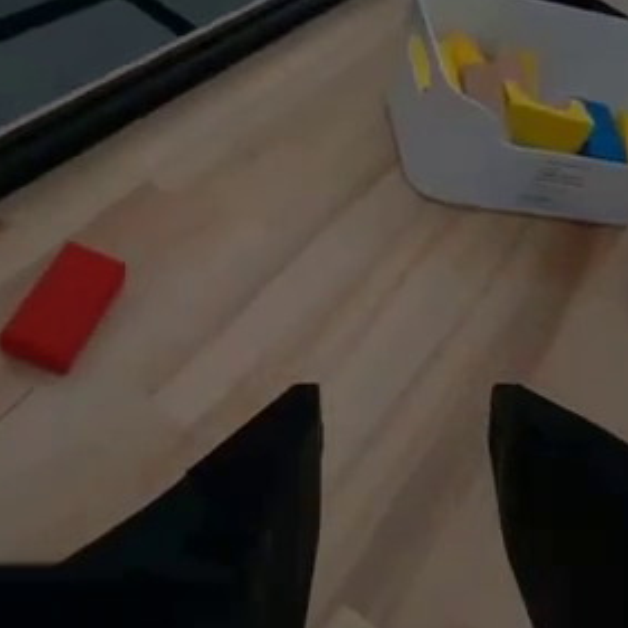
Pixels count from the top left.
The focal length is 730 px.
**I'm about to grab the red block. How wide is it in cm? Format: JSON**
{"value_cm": 3.2}

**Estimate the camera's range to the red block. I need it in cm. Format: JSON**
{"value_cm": 32.2}

